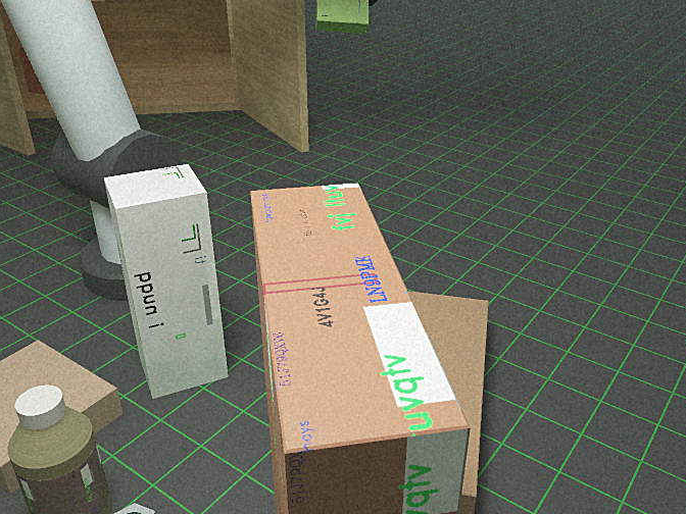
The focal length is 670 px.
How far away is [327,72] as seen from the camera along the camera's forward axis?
1.573 meters

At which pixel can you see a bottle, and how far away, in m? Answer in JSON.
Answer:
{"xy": [57, 457], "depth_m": 0.464}

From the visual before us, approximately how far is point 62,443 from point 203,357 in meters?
0.184

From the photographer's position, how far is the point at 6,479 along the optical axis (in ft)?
1.756

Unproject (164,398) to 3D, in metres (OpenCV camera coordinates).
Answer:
(-0.168, 0.133, 0.637)

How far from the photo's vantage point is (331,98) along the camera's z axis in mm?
1411

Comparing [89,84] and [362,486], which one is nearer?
[362,486]

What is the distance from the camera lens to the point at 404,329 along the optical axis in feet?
0.821

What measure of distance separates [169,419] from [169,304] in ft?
0.353

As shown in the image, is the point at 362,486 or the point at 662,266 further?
the point at 662,266

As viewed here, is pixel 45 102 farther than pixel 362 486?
Yes

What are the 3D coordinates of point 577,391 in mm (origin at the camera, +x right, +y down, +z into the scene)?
(226, 129, 643)

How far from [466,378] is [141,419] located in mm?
295

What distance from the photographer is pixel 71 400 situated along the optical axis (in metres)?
0.589

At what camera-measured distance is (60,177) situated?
750 mm

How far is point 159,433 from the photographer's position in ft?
1.963

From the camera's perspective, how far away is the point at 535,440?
0.589 m

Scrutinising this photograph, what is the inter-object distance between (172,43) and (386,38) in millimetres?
629
